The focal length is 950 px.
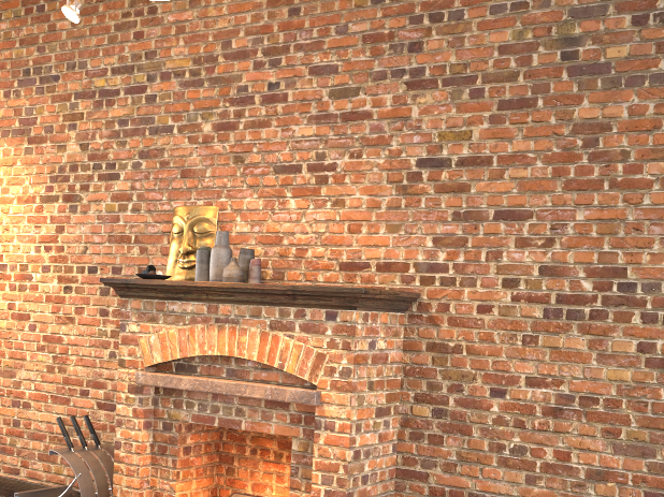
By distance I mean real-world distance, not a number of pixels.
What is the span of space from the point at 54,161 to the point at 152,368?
220 centimetres

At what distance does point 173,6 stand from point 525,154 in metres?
2.90

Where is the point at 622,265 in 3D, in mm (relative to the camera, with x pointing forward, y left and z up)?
(4980, -1519, -91)

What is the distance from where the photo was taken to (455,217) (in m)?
5.54

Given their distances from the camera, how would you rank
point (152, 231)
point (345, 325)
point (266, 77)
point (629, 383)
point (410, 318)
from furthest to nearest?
point (152, 231) > point (266, 77) > point (410, 318) > point (345, 325) > point (629, 383)

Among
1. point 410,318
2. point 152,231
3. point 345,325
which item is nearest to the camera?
point 345,325

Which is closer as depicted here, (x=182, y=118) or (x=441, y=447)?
(x=441, y=447)

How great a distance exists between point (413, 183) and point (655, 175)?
4.64ft

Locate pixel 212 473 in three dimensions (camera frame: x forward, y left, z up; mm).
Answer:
(6252, 802, -1503)

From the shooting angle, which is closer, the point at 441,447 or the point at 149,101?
the point at 441,447

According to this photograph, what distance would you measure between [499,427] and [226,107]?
112 inches

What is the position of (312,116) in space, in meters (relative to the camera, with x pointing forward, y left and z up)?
(6.16, 0.12, 0.83)

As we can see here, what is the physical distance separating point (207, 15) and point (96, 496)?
3.53 m

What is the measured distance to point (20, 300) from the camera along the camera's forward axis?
24.8 feet

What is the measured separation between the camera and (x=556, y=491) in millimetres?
5050

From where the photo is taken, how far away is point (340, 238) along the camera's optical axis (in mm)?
5965

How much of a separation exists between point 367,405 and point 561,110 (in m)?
1.93

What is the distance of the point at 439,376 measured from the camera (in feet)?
18.0

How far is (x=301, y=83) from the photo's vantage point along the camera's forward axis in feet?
20.4

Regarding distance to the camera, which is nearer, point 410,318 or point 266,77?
point 410,318

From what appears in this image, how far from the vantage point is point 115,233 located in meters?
7.04

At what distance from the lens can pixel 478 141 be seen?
5503 mm

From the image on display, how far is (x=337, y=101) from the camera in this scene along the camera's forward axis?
6.06 meters
